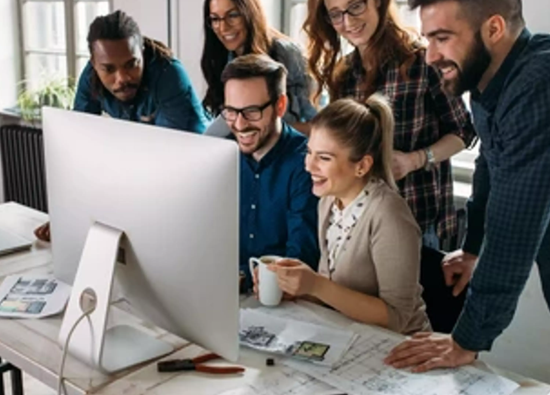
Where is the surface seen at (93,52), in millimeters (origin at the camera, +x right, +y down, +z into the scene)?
(-501, -402, 1893)

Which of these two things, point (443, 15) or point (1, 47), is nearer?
point (443, 15)

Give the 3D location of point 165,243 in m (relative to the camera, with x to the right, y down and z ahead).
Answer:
(-0.17, 0.07, 1.06)

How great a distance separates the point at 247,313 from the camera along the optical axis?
1.37 meters

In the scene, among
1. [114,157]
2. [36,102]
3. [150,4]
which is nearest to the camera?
[114,157]

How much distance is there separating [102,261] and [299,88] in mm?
1144

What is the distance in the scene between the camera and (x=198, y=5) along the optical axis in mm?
3092

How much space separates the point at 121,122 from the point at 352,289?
25.2 inches

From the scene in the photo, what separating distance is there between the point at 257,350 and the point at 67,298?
0.46 metres

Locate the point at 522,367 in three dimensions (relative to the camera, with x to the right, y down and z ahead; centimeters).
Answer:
(81, 55, 226)

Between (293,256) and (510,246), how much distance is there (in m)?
0.58

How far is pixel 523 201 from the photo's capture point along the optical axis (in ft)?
3.72

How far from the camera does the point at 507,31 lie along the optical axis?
1235 millimetres

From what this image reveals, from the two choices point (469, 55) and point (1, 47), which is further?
point (1, 47)

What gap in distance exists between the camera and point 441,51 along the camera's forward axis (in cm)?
125

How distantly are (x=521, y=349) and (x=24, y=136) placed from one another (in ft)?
9.63

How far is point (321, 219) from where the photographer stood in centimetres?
160

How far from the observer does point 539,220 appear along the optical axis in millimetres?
1140

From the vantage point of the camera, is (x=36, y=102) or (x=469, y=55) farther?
(x=36, y=102)

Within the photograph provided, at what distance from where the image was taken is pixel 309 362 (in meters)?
1.18

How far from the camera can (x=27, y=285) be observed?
1.51 m

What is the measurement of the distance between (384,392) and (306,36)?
1.25 meters

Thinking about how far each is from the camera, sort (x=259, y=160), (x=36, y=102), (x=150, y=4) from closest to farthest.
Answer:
(x=259, y=160) → (x=150, y=4) → (x=36, y=102)
